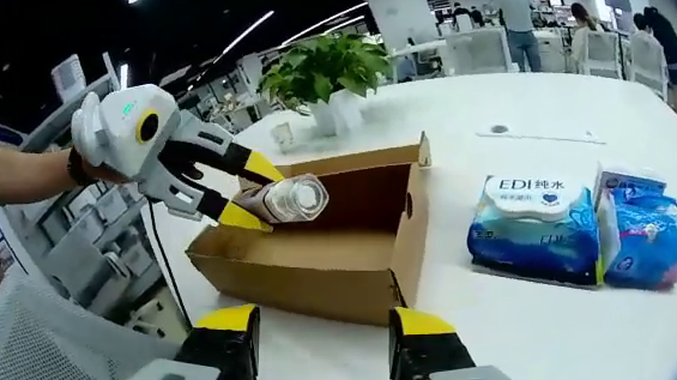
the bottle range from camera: 17.4 centimetres
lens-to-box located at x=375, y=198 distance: 32.1 centimetres
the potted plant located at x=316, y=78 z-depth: 59.0 centimetres
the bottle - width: 3.1 centimetres
